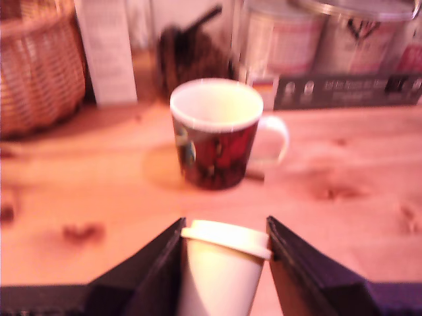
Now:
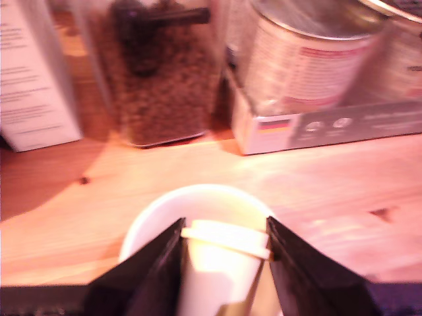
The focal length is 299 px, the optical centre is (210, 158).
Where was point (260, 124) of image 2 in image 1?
[254, 83]
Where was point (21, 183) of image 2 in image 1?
[99, 117]
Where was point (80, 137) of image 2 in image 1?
[136, 100]
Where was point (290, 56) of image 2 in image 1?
[268, 31]
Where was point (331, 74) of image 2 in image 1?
[294, 44]
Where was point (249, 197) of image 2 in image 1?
[241, 87]
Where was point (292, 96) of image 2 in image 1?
[272, 62]
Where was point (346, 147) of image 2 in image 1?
[318, 112]
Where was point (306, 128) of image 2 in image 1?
[285, 88]
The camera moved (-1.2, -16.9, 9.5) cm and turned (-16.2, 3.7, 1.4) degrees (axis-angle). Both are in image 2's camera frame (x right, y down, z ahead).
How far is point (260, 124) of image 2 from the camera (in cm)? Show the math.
In image 1: (254, 83)
Lens distortion: small
With the camera's turn undone = (254, 83) rotated by (16.2, -3.7, -1.4) degrees = (235, -17)
Disparity in y = -17 - 124 = -141 px
Pixels from centre = -17 - 158 = -175 px
Depth = (focal length · move down - pixels from centre · move ahead) / disparity = (299 · (-16.9) - (-175) · 9.5) / (-141) = (-5053.1 - (-1662.5)) / (-141) = -3390.6 / (-141) = 24.0 cm
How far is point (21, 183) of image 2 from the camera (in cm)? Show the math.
In image 1: (99, 117)
Lens distortion: small
With the camera's turn undone = (99, 117) rotated by (16.2, -3.7, -1.4) degrees = (64, 26)
Disparity in y = 26 - 183 = -157 px
Pixels from centre = 26 - 158 = -132 px
Depth = (focal length · move down - pixels from centre · move ahead) / disparity = (299 · (-16.9) - (-132) · 9.5) / (-157) = (-5053.1 - (-1254)) / (-157) = -3799.1 / (-157) = 24.2 cm
